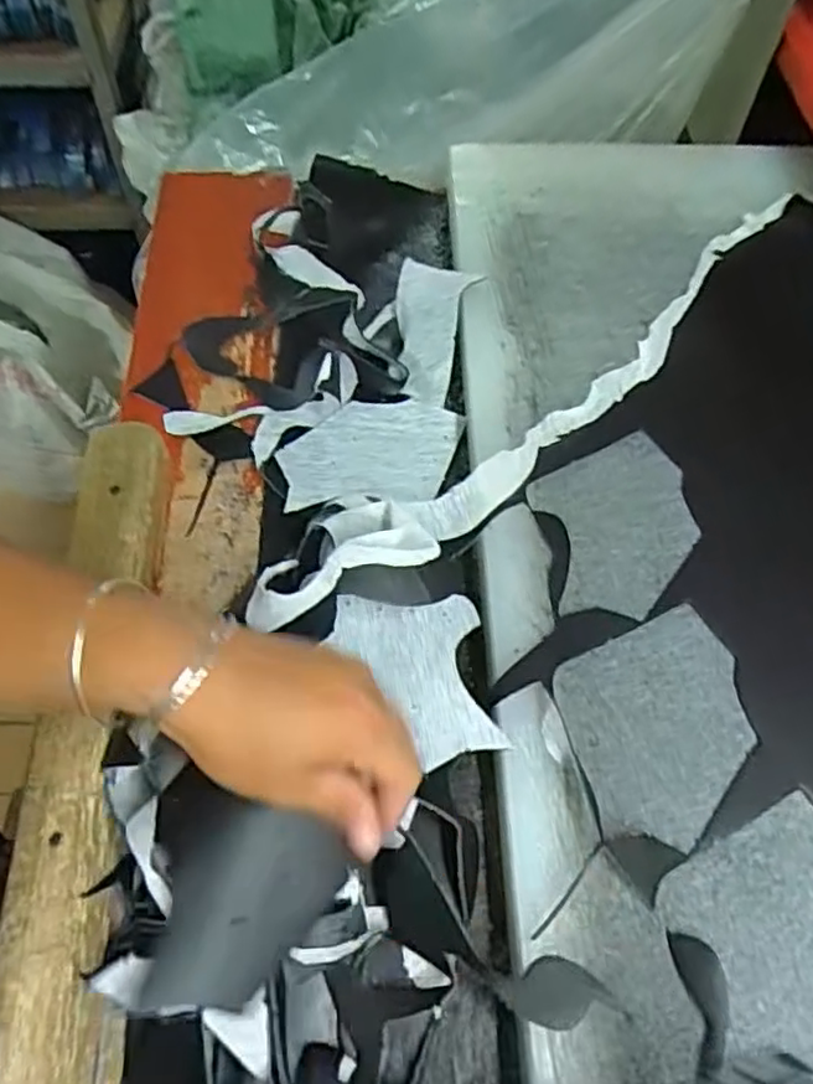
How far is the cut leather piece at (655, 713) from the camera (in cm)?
41.9
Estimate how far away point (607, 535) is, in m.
0.481
